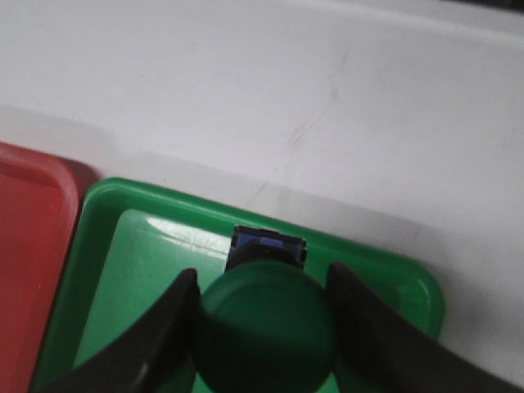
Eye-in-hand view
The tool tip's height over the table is 17.2 cm.
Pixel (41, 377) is 2.5 cm above the table.
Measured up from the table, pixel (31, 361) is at 3.4 cm.
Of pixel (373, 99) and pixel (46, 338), pixel (373, 99) is lower.
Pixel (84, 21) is 0.0 cm above the table.
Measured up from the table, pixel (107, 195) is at 2.4 cm.
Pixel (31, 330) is 3.3 cm above the table.
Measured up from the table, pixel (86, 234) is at 2.3 cm.
